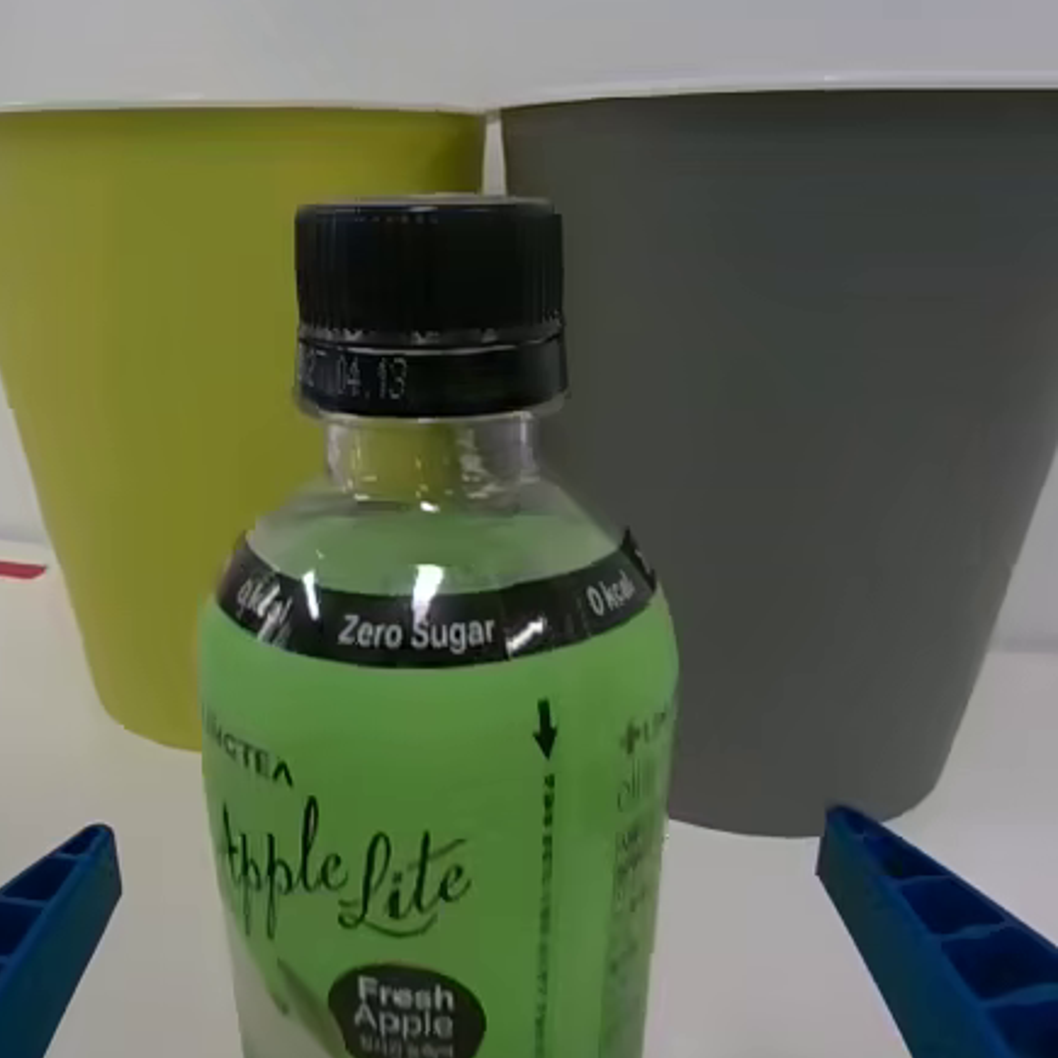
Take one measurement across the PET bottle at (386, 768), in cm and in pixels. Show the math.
Physical span ≈ 5.7 cm
Edge pixels: (203, 768), (670, 768)
Span in the image = 670 − 203 = 467 px
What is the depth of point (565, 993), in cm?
11.6
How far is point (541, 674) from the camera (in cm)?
10.0
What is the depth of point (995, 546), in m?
0.291
